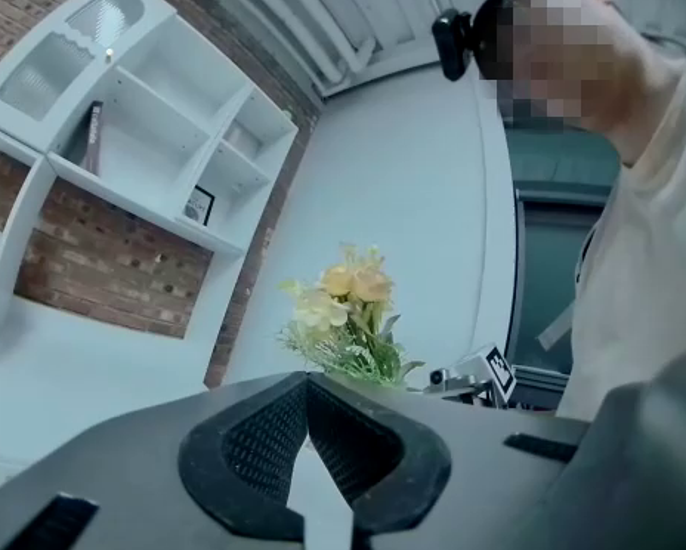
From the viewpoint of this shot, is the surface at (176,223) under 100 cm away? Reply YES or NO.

YES

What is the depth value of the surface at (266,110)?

About 77.1 cm

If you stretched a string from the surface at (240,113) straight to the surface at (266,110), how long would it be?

About 14.6 cm

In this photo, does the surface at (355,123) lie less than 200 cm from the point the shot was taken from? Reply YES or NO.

YES

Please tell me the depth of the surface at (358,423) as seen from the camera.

About 7.4 cm

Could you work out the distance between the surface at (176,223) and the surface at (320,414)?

About 70.4 cm

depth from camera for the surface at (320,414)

About 9.4 cm

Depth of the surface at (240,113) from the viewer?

About 79.4 cm

